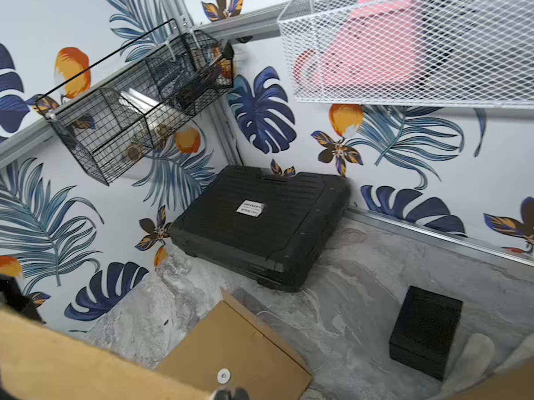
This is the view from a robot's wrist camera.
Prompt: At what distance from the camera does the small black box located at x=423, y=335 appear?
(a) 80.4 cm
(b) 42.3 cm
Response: (b)

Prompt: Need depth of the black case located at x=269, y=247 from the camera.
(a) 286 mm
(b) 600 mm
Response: (b)

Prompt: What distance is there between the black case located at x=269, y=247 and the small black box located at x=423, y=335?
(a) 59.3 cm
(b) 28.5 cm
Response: (b)

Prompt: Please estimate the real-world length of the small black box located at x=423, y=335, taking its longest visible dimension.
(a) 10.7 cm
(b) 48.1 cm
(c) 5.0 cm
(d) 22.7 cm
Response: (a)

